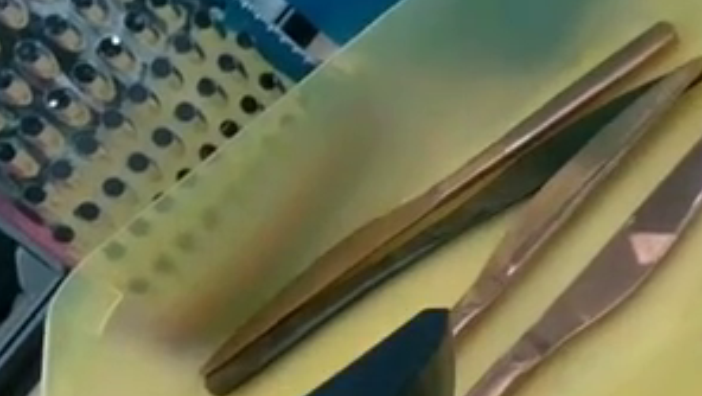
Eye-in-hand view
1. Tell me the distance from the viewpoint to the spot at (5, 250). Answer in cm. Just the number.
238.0
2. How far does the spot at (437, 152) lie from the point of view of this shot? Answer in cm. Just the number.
31.7
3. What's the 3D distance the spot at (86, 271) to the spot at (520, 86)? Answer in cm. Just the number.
18.0
